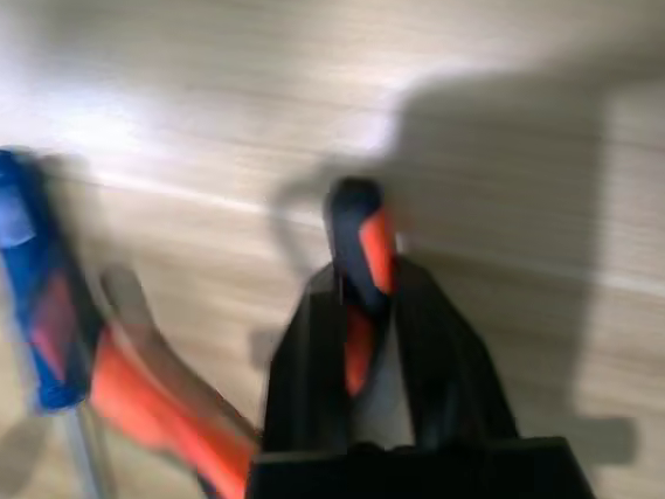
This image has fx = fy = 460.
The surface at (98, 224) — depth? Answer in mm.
about 172 millimetres

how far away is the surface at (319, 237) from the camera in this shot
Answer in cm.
about 15.2 centimetres

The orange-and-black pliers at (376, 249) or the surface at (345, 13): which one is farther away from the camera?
the surface at (345, 13)

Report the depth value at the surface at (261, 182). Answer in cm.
about 15.4 centimetres

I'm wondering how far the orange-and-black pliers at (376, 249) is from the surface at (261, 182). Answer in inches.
about 2.2 inches

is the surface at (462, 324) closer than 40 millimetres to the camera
no

